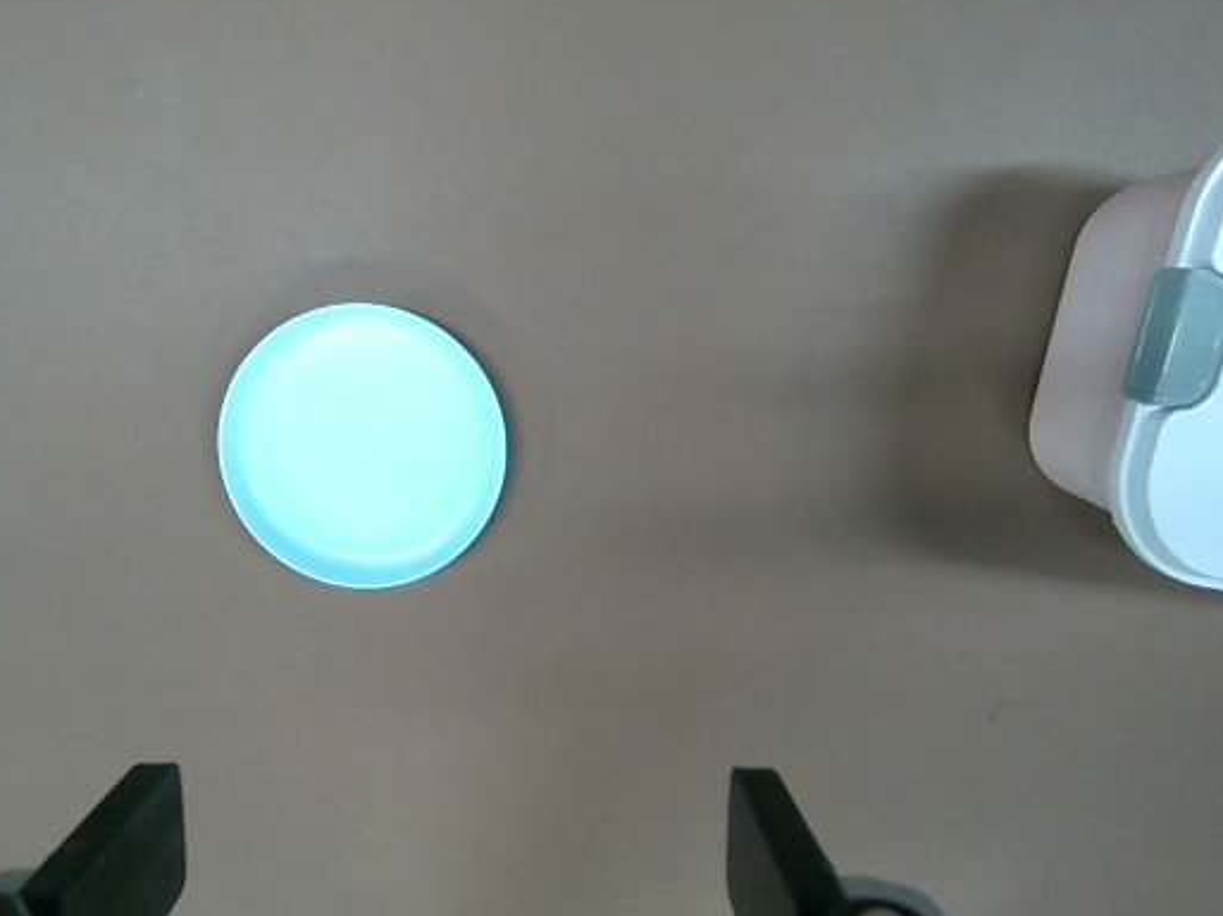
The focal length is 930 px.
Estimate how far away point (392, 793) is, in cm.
66.1
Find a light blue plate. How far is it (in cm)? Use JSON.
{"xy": [358, 418], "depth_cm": 60.3}
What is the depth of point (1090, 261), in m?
0.539
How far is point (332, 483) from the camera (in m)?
0.612
